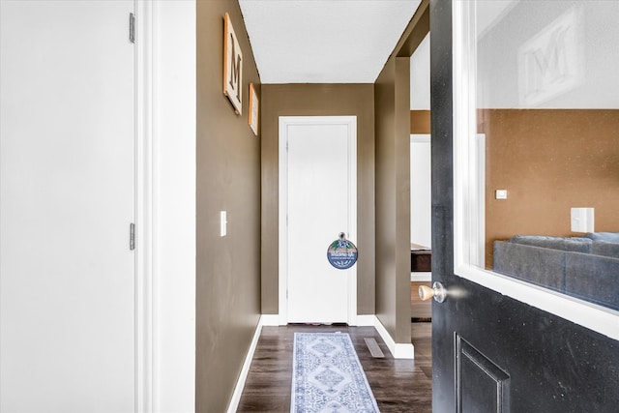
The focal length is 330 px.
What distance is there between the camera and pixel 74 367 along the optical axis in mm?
771

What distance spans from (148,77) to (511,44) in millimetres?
1067

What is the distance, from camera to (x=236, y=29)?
2096 millimetres

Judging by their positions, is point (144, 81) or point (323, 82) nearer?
point (144, 81)

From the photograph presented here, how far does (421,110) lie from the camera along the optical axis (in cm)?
462

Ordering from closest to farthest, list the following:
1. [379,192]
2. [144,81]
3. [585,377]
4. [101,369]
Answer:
[585,377], [101,369], [144,81], [379,192]

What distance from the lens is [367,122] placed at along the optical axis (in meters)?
3.48

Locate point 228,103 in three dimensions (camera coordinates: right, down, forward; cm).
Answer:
(-45, -58, 186)

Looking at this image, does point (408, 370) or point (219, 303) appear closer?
point (219, 303)

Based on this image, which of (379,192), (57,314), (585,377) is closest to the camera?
(585,377)

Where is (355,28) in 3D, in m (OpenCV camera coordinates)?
(0.34, -1.32, 2.45)

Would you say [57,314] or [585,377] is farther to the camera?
[57,314]

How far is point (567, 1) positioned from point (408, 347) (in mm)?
2615

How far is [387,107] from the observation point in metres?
2.97

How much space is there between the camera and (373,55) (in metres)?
2.86

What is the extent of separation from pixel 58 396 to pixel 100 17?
926mm

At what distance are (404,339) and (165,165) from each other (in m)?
2.34

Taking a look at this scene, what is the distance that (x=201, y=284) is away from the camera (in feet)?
4.29

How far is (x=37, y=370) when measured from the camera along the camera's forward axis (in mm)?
669

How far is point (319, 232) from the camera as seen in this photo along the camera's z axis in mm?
3482

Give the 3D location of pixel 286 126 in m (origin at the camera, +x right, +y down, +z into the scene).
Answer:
(-0.24, -0.85, 3.50)

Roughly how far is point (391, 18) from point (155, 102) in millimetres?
1890

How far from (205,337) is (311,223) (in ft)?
7.19
